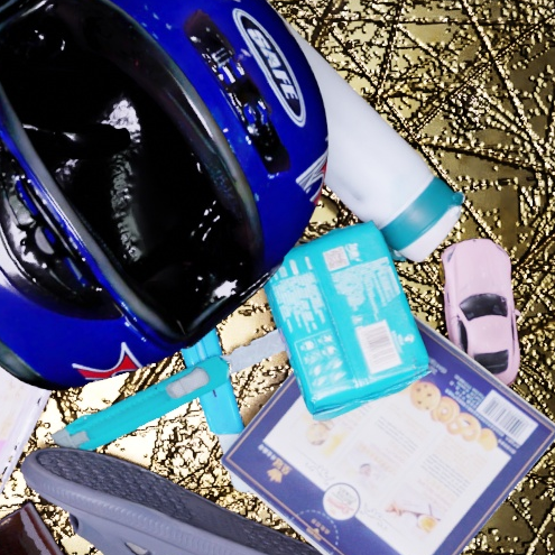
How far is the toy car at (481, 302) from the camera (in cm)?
80.8
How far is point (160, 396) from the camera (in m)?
0.787
